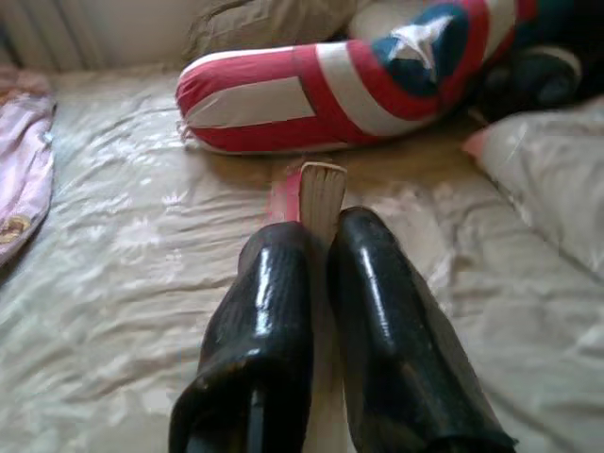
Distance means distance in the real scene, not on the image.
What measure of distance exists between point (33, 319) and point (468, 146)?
2.508ft

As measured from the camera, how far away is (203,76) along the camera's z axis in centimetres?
71.0

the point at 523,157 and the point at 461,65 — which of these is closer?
the point at 523,157

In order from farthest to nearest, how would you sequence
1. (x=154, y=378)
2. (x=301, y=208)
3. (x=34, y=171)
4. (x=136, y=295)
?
(x=34, y=171) > (x=136, y=295) > (x=154, y=378) > (x=301, y=208)

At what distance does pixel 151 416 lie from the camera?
39.1 cm

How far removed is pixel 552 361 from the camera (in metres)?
0.415

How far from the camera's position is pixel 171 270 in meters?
0.555

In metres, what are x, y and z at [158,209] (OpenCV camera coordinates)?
(-0.251, -0.023, 0.672)

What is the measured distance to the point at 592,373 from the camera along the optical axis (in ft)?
1.314

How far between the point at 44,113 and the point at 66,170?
0.858 feet

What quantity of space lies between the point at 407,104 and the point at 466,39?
17.7cm

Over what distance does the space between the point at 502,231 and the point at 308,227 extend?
1.963 feet

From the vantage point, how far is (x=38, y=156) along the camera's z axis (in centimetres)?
75.5

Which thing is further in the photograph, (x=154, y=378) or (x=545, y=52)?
(x=545, y=52)

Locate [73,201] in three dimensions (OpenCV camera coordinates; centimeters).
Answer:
(-41.7, -4.0, 69.5)

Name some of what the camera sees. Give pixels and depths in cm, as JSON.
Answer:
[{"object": "thin book", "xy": [319, 195], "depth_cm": 9.6}]

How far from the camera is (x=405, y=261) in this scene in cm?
7.3

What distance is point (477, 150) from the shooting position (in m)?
0.710
